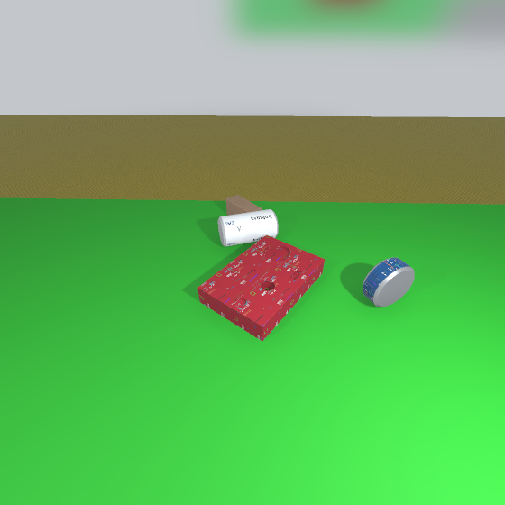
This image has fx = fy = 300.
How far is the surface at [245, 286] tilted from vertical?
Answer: 90 degrees
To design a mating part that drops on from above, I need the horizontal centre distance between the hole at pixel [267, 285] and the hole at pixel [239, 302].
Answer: 6.1 centimetres
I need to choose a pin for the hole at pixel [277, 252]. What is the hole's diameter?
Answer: 5.3 centimetres
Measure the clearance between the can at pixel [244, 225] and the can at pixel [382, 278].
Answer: 21.8 centimetres
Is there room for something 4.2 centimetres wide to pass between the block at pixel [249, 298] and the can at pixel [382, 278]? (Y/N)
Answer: Y
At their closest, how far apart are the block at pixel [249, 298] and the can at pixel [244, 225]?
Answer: 0.9 centimetres
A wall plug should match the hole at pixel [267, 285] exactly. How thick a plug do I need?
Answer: 2.5 centimetres
